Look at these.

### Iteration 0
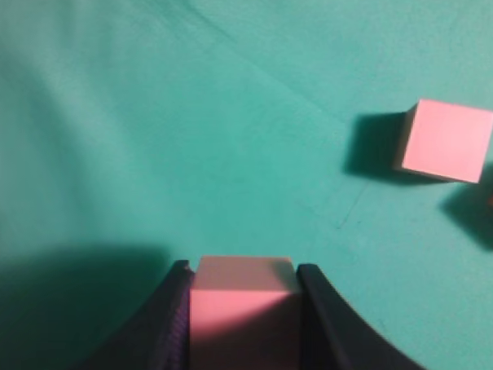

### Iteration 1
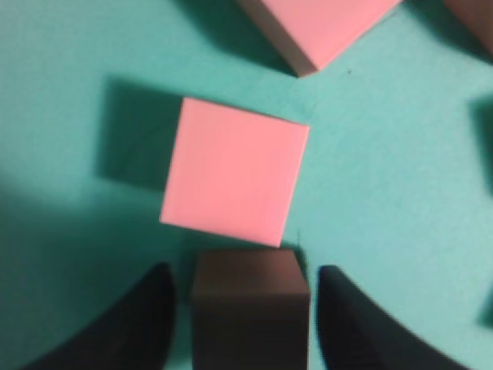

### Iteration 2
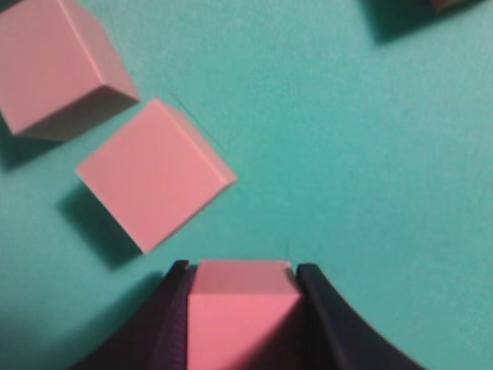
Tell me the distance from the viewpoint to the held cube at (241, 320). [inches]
That's 3.9 inches.
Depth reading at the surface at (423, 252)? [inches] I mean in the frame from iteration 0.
Maybe 7.9 inches.
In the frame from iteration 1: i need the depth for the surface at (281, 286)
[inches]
4.1 inches, roughly.
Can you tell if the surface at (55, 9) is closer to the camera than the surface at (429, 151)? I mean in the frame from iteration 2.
Yes
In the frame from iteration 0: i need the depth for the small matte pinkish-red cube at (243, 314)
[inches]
4.1 inches.
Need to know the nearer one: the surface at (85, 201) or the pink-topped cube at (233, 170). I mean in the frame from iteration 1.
The pink-topped cube at (233, 170) is closer.
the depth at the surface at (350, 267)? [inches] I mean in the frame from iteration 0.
About 8.2 inches from the camera.
